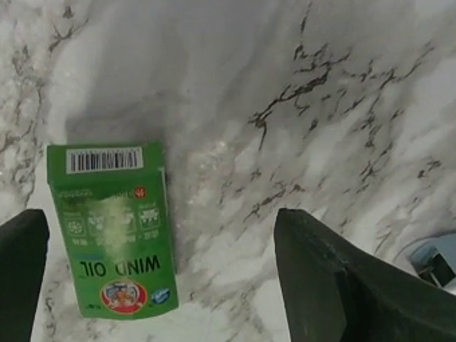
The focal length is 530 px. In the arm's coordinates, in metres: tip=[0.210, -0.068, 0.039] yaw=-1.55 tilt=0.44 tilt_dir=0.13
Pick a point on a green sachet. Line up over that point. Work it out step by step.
Green sachet: pixel (113, 230)
Spot straight below the gripper: (162, 203)
Error right in the picture ≈ -0.015 m
Error up in the picture ≈ -0.008 m
Picture right, in the arm's axes = (cos(yaw), sin(yaw)) = (cos(-1.55), sin(-1.55)) = (0.021, -1.000)
Picture up, in the arm's axes = (-sin(yaw), cos(yaw)) = (1.000, 0.021)
Move = error right · picture right + error up · picture up = -0.015 · (0.021, -1.000) + (-0.008) · (1.000, 0.021) = (-0.008, 0.015) m
Goal = tip + move = (0.210, -0.068) + (-0.008, 0.015) = (0.202, -0.053) m
Length of the move = √((-0.008)² + 0.015²) = 0.017 m
Lined up before the move (within 0.02 m)? 0.017 < 0.02, so yes
